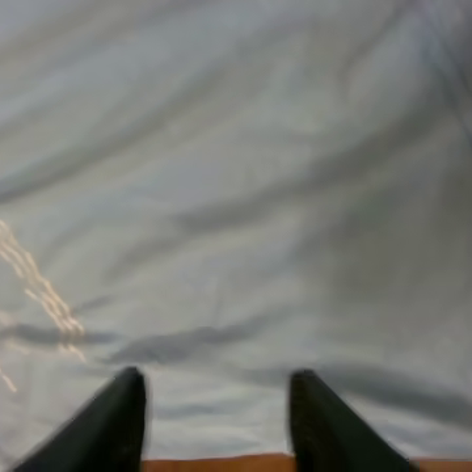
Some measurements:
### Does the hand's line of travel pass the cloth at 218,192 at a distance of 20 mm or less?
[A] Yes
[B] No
A

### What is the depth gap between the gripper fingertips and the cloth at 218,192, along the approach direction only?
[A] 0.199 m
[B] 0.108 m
B

